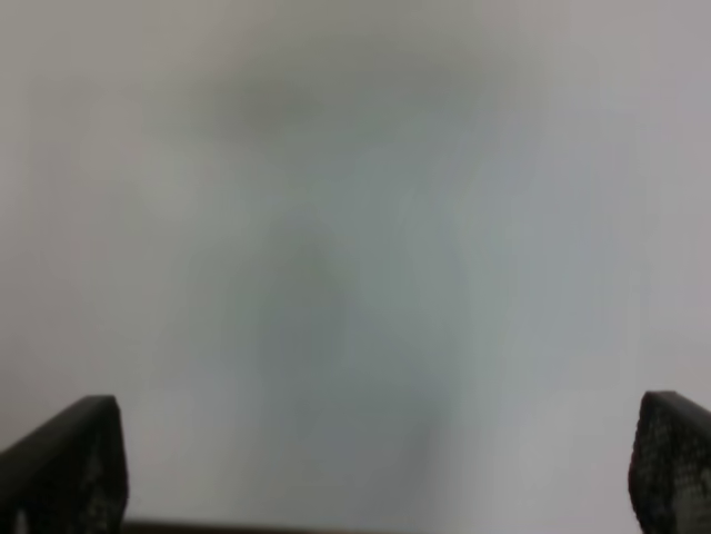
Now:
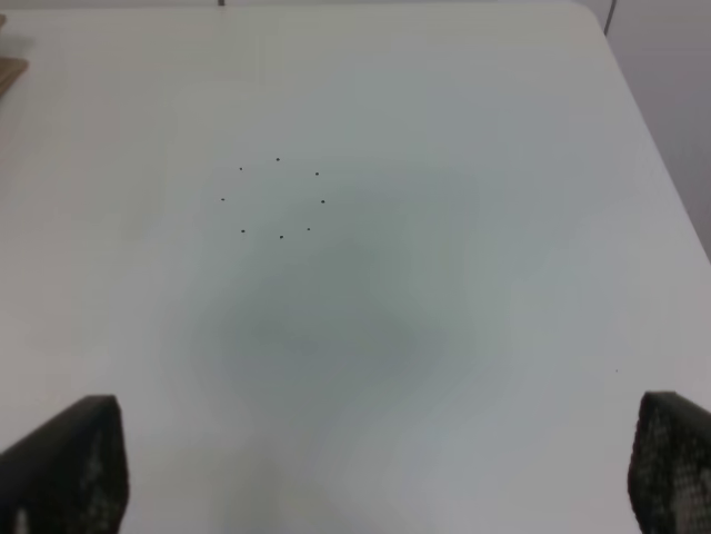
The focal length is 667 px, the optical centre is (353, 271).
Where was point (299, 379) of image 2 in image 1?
[336, 234]
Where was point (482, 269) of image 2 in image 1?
[561, 108]
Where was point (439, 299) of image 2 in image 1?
[505, 145]
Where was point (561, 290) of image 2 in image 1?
[654, 142]
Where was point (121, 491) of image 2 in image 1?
on the gripper
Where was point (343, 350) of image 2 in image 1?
[388, 202]
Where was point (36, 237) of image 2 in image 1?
[32, 33]
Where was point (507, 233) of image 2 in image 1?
[597, 61]
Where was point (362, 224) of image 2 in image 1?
[420, 39]
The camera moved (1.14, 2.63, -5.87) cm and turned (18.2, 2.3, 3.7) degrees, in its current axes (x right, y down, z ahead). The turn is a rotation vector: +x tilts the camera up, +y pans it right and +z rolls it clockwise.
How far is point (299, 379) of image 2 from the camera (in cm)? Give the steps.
Same point in image 1: (336, 234)
Lens distortion: small
With the camera's turn undone = (336, 234) rotated by (-18.2, -2.3, -3.7) degrees = (313, 452)
Parallax in y = 452 - 379 = 73 px
Pixels from centre = 452 - 271 = 181 px
Depth = (focal length * move down - pixels from centre * move ahead) / parallax = (667 * 2.63 - 181 * (-5.87)) / 73 = (1754.21 - (-1062.47)) / 73 = 2816.68 / 73 = 38.6 cm
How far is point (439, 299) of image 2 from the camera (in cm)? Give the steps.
Same point in image 1: (505, 145)
Lens distortion: small
With the camera's turn undone = (505, 145) rotated by (-18.2, -2.3, -3.7) degrees = (474, 350)
Parallax in y = 350 - 299 = 51 px
Pixels from centre = 350 - 271 = 79 px
Depth = (focal length * move down - pixels from centre * move ahead) / parallax = (667 * 2.63 - 79 * (-5.87)) / 51 = (1754.21 - (-463.73)) / 51 = 2217.94 / 51 = 43.5 cm
